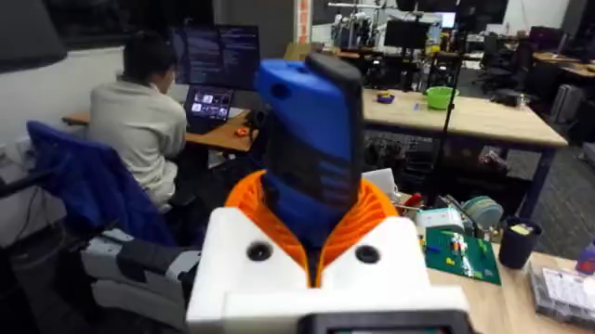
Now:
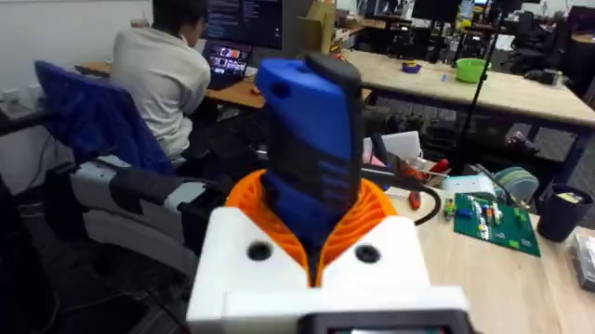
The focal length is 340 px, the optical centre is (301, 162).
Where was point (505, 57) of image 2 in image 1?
[475, 76]
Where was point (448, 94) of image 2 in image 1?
[421, 122]
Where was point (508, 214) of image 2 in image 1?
[472, 246]
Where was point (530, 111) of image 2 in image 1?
[496, 135]
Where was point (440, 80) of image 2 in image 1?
[413, 108]
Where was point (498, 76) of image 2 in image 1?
[467, 102]
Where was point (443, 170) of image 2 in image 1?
[417, 203]
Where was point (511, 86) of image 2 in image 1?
[479, 111]
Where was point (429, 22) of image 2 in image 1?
[400, 49]
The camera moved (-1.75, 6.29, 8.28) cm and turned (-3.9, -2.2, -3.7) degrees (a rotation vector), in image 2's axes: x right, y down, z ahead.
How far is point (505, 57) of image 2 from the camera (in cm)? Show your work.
Match in image 1: (475, 76)
Lens distortion: small
Corrected for the turn = (475, 76) rotated by (3.9, 2.2, 3.7) degrees = (502, 61)
Parallax in y = 61 - 57 = 4 px, too small to triangulate
Estimated depth: about 580.2 cm
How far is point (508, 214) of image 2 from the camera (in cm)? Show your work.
Match in image 1: (472, 246)
Lens distortion: small
Corrected for the turn = (472, 246) rotated by (3.9, 2.2, 3.7) degrees = (481, 234)
Parallax in x = 481 - 508 = -27 px
Pixels from centre = 481 - 301 = 180 px
Depth = (focal length * move right - pixels from centre * move ahead) / parallax = (340 * (-1.75) - 180 * 8.28) / (-27) = (-595 - 1490.4) / (-27) = -2085.4 / (-27) = 77.2 cm
